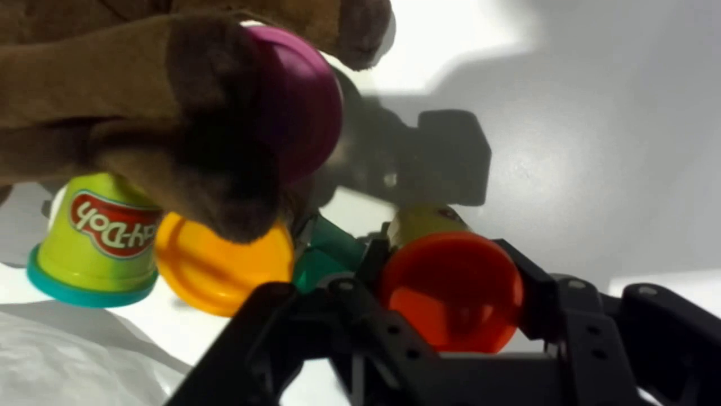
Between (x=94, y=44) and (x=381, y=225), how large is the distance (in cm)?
13.8

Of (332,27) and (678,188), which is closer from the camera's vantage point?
(332,27)

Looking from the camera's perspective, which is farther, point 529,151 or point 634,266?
point 634,266

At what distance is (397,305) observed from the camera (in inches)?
5.39

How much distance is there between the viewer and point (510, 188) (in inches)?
7.89

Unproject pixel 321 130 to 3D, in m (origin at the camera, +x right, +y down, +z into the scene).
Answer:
(-0.014, -0.027, 0.146)

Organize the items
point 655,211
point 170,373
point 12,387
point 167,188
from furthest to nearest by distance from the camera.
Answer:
point 170,373 > point 655,211 > point 12,387 > point 167,188

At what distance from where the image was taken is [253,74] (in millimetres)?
121

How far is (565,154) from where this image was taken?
0.635 feet

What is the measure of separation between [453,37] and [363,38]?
0.038 meters

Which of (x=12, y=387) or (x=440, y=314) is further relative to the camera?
(x=12, y=387)

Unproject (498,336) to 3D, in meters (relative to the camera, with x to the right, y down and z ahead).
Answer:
(0.045, 0.044, 0.138)

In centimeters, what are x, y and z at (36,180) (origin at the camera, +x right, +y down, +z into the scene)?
(-11.9, -0.9, 15.1)

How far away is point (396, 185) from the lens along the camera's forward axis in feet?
0.659

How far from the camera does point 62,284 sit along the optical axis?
0.549 ft

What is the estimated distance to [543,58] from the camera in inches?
7.01

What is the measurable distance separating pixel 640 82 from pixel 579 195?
0.055 metres

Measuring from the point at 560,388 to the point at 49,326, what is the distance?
0.803ft

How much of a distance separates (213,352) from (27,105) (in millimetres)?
92

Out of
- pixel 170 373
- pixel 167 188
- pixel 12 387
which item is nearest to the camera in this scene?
pixel 167 188

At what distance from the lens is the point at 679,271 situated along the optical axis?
8.47 inches

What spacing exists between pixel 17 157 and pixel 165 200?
0.059 metres

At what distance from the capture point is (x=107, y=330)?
232mm
